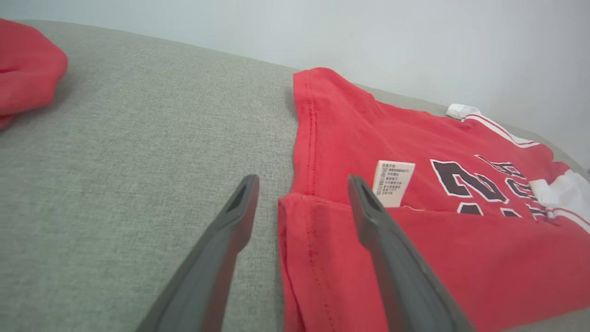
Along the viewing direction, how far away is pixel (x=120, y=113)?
Pixel (x=120, y=113) sits about 16.6 centimeters away.
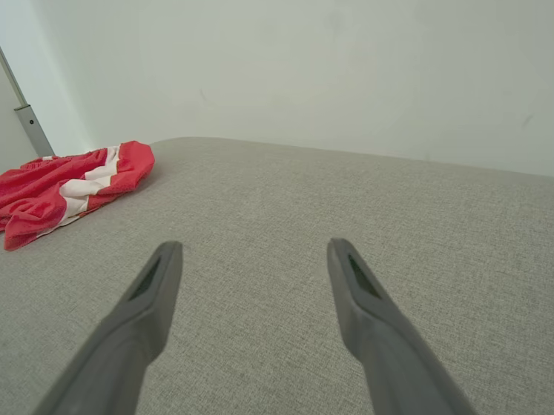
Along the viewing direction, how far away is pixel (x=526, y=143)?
Pixel (x=526, y=143) sits about 49.1 centimeters away.
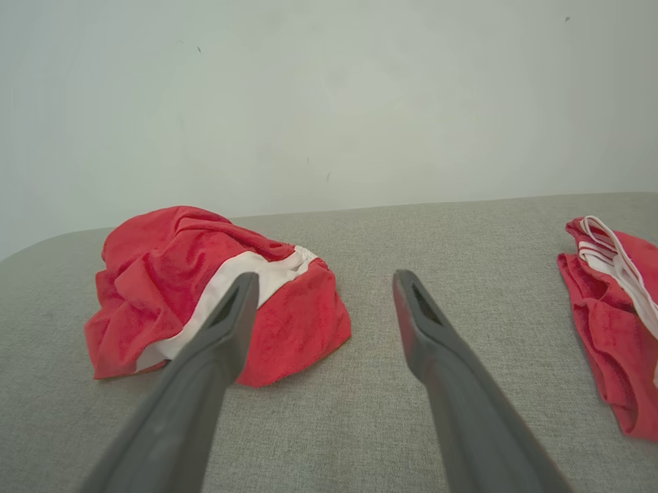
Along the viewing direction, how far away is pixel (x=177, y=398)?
Pixel (x=177, y=398) sits about 6.5 centimeters away.
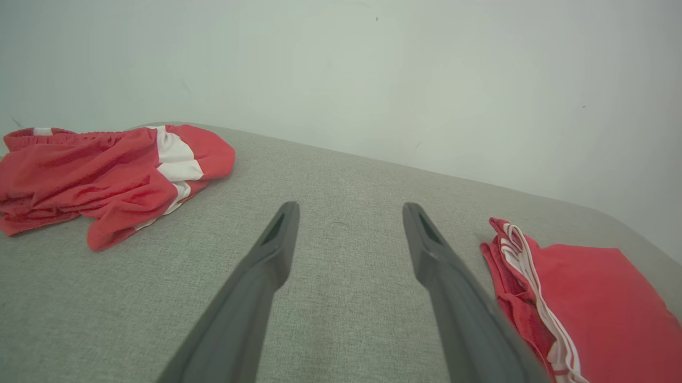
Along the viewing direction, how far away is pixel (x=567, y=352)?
Pixel (x=567, y=352) sits about 19.2 centimeters away.
